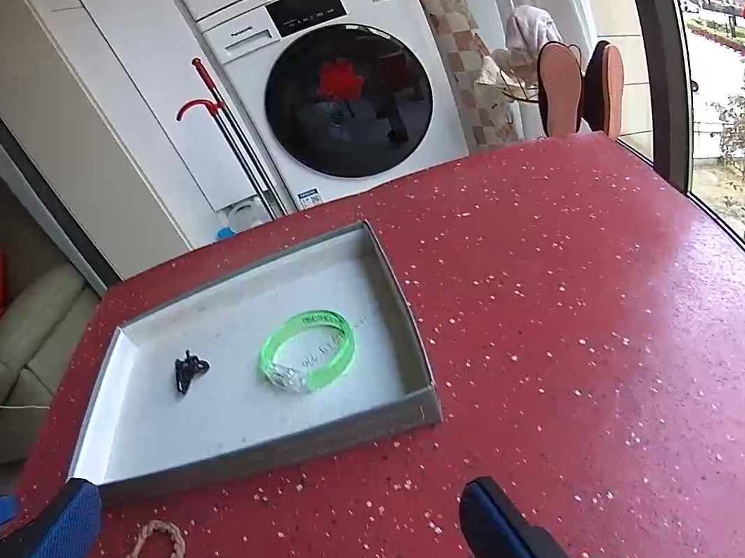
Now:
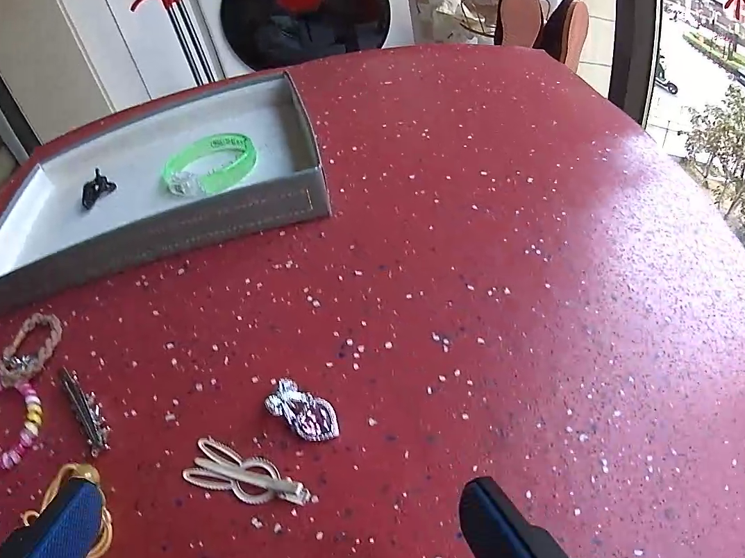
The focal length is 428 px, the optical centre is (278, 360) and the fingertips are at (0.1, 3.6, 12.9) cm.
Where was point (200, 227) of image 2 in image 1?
[315, 445]
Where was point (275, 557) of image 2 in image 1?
out of view
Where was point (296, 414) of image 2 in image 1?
out of view
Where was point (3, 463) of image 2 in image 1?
out of view
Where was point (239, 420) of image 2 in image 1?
out of view
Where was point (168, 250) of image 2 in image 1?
[282, 463]
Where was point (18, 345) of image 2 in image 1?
[139, 552]
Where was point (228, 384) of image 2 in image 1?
out of view
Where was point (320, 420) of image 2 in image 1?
out of view
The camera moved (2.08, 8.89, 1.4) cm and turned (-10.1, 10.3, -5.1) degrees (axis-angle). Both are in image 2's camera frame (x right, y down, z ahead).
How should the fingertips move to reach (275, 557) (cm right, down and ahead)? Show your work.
Same point in image 1: out of view, so can't triangulate
Depth by eye ≈ 15.6 cm
Right of the camera ≈ -0.1 cm
Down from the camera ≈ 7.8 cm
From the fingertips = (right, down, depth) − fingertips = (-0.1, 7.8, 15.6) − (0.1, 3.6, 12.9) = (-0.2, 4.2, 2.7) cm
Would closing now pinch that exact spot? no
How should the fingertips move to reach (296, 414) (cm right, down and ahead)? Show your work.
Same point in image 1: out of view, so can't triangulate
Depth by eye ≈ 18.0 cm
Right of the camera = (x − centre x) × depth / focal length = (296 − 278) × 18.0 / 428 = 0.8 cm
Down from the camera = (y − centre y) × depth / focal length = (414 − 360) × 18.0 / 428 = 2.3 cm
From the fingertips = (right, down, depth) − fingertips = (0.8, 2.3, 18.0) − (0.1, 3.6, 12.9) = (0.7, -1.3, 5.1) cm
Would closing now pinch that exact spot? no
